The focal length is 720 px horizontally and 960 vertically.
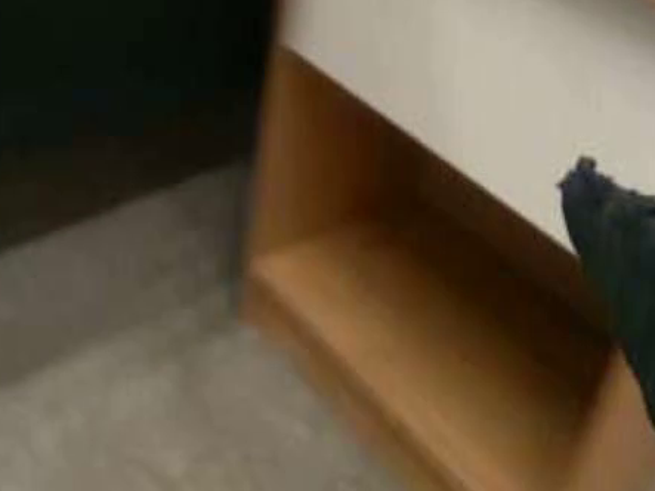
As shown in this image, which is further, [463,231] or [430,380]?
[463,231]

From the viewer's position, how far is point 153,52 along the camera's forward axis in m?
0.731

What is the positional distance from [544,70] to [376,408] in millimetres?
317

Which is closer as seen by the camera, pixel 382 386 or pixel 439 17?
pixel 439 17

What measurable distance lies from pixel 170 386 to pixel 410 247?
0.326m

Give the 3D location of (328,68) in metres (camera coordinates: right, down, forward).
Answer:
(-0.001, -0.125, 0.676)

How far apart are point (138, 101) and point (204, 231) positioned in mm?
237

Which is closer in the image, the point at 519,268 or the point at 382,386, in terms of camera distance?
the point at 382,386

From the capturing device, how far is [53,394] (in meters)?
0.719

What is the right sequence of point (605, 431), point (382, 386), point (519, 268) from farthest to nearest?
point (519, 268) > point (382, 386) > point (605, 431)

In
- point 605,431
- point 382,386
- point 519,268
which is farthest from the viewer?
point 519,268

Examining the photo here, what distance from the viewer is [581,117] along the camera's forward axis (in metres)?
0.523

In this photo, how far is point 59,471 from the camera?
2.168ft

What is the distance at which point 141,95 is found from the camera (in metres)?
0.745

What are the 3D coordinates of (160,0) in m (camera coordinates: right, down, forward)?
(-0.169, -0.187, 0.707)

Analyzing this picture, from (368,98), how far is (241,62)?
0.783 feet

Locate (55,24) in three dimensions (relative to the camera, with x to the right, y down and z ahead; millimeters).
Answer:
(-250, -153, 629)

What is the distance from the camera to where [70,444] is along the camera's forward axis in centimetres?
68.3

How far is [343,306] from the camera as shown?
80.9cm

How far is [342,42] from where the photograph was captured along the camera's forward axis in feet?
2.161

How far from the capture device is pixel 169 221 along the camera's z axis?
95.5 cm

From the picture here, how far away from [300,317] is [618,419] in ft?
1.050

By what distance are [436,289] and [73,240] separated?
17.66 inches
